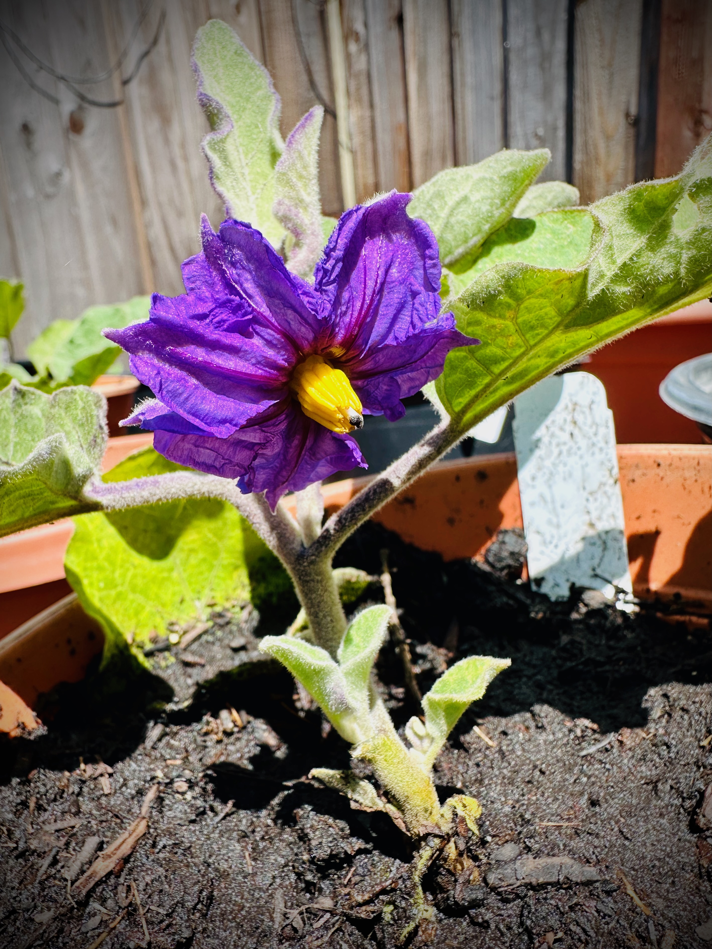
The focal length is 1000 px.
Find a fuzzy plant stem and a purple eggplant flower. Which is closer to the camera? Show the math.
Fuzzy plant stem: pixel (384, 489), depth ≈ 16.2 cm
Purple eggplant flower: pixel (290, 348), depth ≈ 13.9 cm
Depths: 13.9 < 16.2
Answer: purple eggplant flower
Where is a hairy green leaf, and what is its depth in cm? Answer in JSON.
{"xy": [238, 126], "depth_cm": 17.5}
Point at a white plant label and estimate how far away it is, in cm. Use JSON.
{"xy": [569, 486], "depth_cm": 22.5}
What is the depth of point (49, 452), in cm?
14.9
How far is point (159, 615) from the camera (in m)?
0.217
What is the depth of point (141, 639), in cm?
21.3
